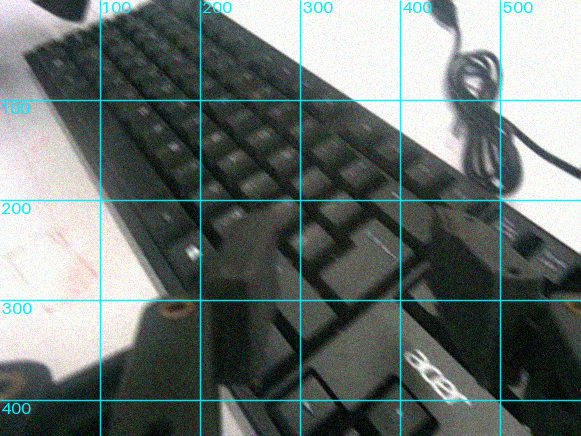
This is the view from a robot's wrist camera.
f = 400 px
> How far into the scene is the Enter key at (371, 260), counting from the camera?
14.5 cm
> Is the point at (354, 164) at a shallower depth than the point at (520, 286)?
No
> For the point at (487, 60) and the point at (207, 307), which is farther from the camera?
The point at (487, 60)
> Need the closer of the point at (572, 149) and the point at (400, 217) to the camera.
The point at (400, 217)
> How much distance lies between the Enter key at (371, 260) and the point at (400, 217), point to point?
2.3 cm
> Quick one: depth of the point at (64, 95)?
23.9 cm
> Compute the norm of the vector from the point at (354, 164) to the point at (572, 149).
12.5 cm
